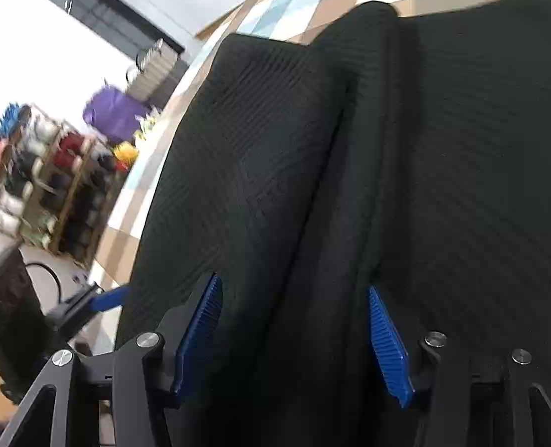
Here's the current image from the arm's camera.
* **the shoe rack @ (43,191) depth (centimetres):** 132.0
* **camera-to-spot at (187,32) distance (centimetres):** 282.1
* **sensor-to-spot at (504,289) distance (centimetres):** 9.9
